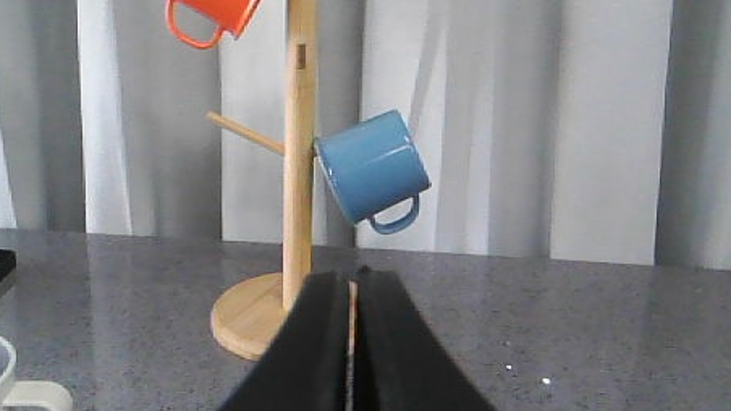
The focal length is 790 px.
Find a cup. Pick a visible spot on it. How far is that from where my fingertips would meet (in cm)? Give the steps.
Where the fingertips would meet: pixel (364, 353), depth ≈ 11.7 cm
Cup: pixel (371, 162), depth ≈ 56.4 cm
Forward = object depth − fingertip depth = 56.4 − 11.7 = 44.7 cm
Right of the fingertips ≈ 0.7 cm
Down from the fingertips ≈ -1.4 cm
Straight-line distance = √(forward² + right² + down²) = √(44.7² + 0.7² + (-1.4)²) = 44.7 cm
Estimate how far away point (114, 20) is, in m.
0.703
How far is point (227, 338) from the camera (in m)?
0.581
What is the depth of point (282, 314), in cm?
60.8
